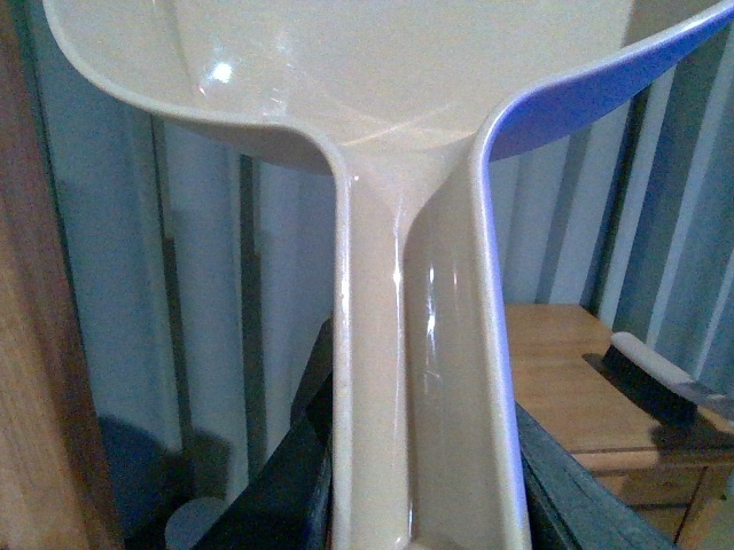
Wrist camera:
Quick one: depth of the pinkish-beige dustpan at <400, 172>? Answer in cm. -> 10.2
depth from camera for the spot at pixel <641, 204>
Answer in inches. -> 32.2
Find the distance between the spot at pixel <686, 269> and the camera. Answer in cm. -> 86.0
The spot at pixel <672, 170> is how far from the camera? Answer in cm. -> 78.4
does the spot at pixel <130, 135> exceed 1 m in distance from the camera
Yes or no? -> No.
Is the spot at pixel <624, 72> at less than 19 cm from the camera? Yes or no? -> Yes.
